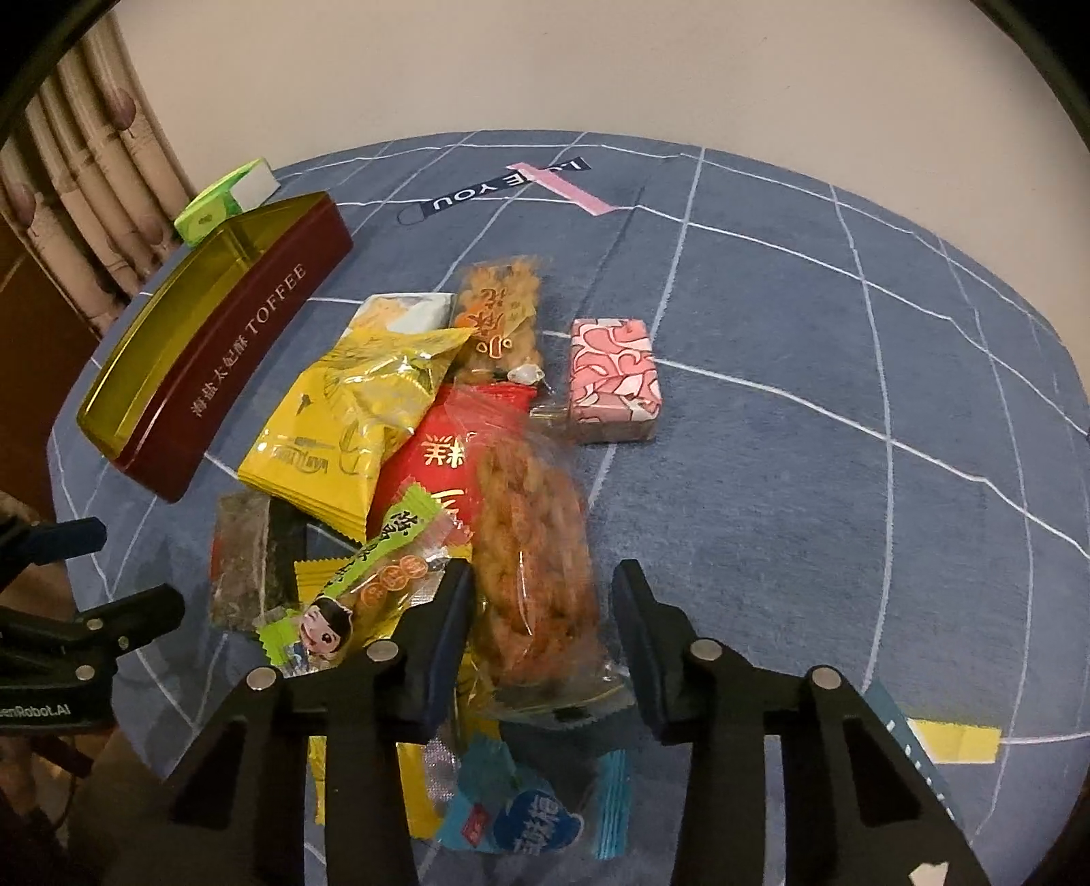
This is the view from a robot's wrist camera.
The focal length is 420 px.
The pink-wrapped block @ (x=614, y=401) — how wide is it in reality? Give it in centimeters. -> 3.2 cm.
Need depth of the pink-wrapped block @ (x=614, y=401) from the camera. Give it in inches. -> 5.6 in.
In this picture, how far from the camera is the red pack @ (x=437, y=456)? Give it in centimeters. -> 14.5 cm.
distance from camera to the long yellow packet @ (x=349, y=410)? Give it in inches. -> 5.4 in.
